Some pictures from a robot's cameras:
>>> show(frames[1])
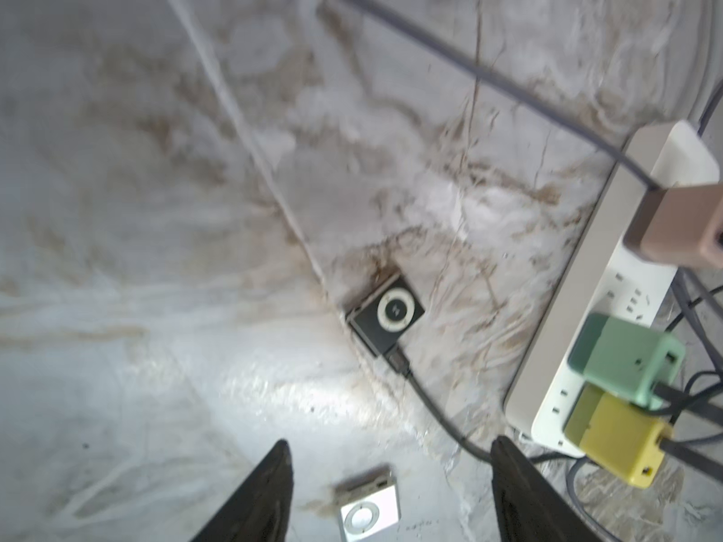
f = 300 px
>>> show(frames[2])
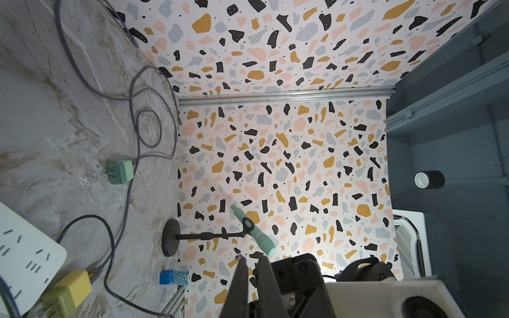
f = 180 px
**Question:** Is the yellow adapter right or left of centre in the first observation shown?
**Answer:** right

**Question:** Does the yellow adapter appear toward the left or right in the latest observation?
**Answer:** left

